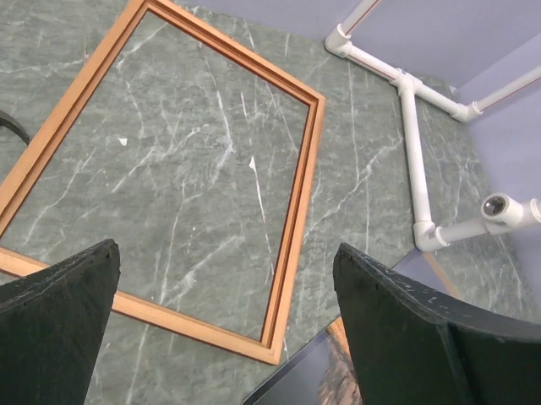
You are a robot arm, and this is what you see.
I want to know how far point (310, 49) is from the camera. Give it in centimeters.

about 69.7 centimeters

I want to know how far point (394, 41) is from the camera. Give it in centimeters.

about 76.7 centimeters

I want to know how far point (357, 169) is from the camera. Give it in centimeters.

about 63.1 centimeters

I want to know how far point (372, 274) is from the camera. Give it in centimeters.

about 10.9 centimeters

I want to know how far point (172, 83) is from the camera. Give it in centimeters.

about 49.9 centimeters

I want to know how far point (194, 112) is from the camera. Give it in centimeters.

about 50.2 centimeters

